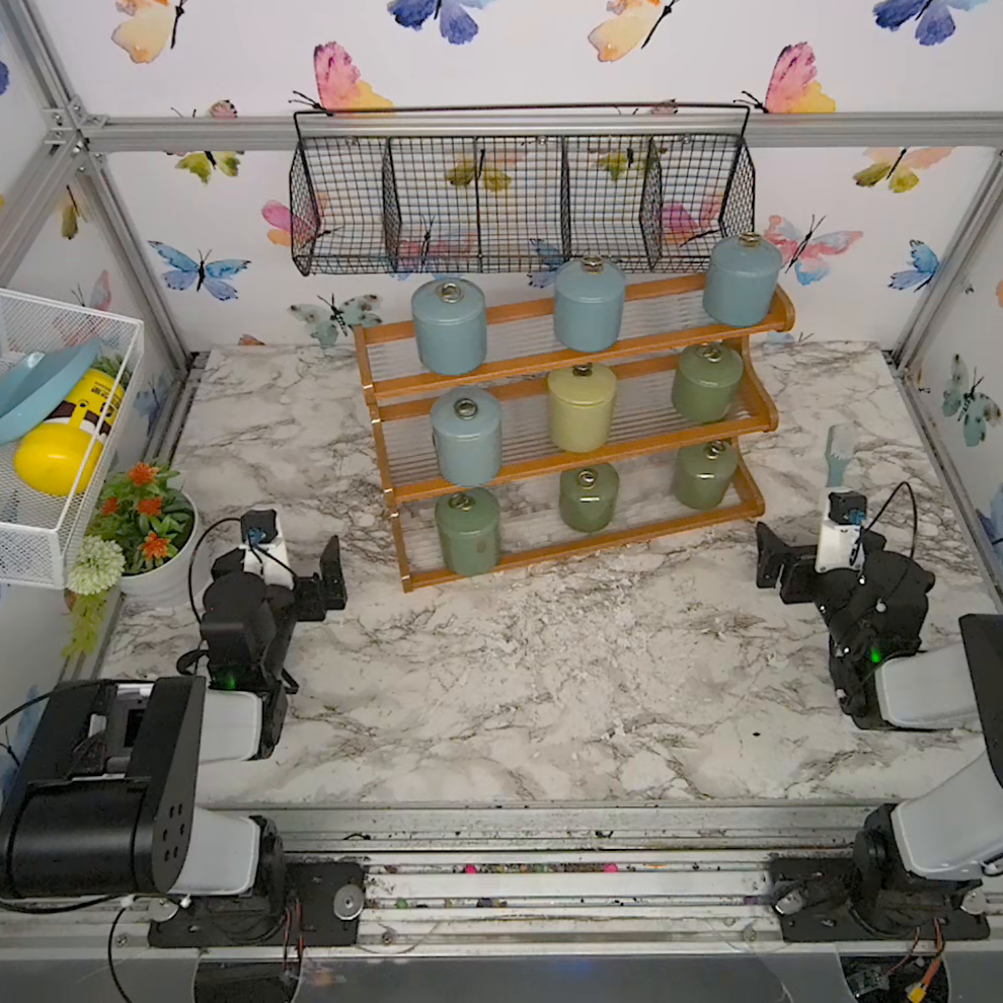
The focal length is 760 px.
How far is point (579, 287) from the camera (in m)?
0.81
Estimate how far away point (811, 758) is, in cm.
84.7
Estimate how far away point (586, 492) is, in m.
0.96
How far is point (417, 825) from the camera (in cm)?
82.1
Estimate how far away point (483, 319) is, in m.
0.79
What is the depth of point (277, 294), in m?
1.19
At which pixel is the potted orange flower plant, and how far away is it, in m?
(142, 544), 0.864 m
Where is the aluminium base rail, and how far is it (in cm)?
(434, 875), 78.1 cm
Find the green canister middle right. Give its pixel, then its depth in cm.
(705, 380), 91.0 cm
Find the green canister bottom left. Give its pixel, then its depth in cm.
(468, 518), 92.3 cm
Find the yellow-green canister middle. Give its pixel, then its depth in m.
(582, 397), 0.867 m
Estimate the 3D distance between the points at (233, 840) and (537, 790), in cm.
32.5
